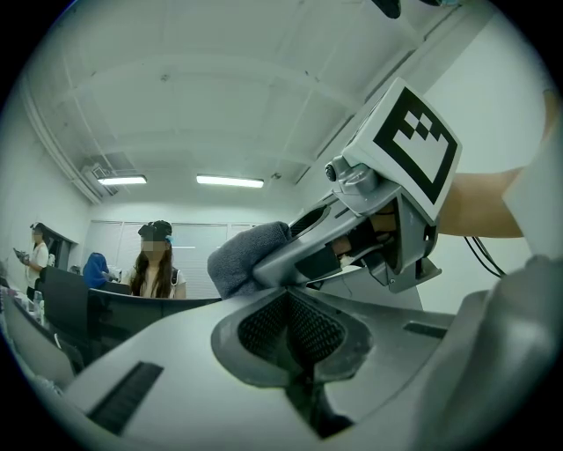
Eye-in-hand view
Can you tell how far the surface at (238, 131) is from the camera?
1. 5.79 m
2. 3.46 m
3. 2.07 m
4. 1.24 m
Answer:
3. 2.07 m
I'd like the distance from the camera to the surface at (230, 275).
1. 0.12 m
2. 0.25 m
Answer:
1. 0.12 m
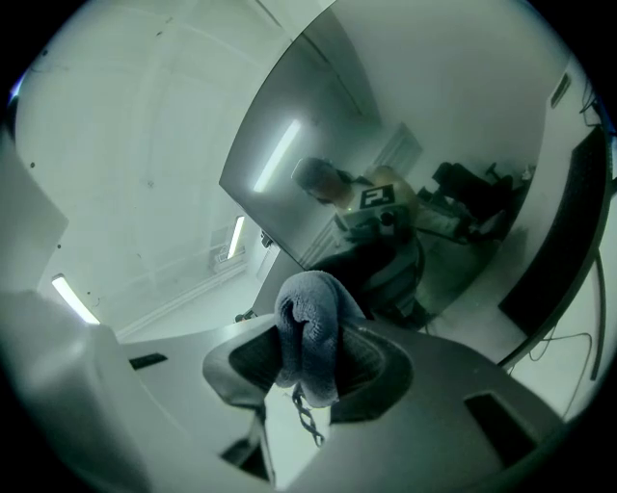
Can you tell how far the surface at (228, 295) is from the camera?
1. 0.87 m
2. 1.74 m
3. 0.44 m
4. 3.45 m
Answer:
4. 3.45 m
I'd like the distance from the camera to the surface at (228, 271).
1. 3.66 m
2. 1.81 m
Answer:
1. 3.66 m
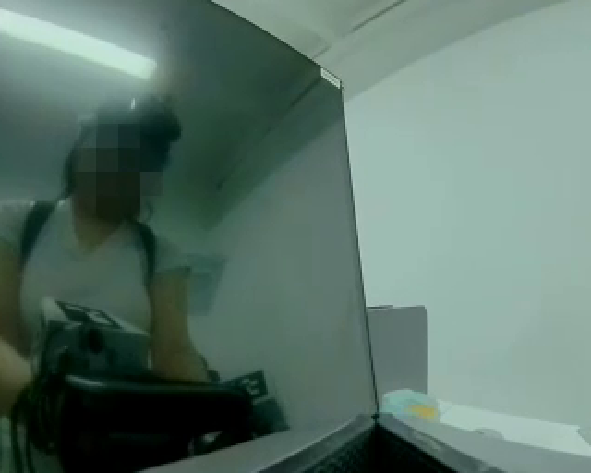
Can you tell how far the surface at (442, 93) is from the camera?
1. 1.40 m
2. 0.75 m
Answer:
1. 1.40 m
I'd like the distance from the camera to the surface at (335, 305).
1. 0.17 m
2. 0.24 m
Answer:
1. 0.17 m
